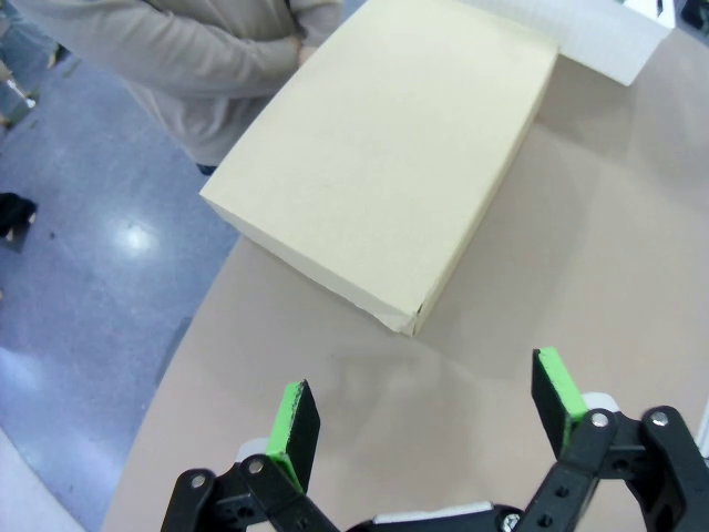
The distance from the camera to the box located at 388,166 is 0.320 m.
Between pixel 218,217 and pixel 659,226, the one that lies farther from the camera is pixel 218,217.
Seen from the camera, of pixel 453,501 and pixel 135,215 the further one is pixel 135,215.
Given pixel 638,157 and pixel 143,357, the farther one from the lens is pixel 143,357.
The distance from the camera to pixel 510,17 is 0.463 m.
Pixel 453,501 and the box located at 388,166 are 0.324 m apart.
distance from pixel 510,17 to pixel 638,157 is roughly 0.265 m
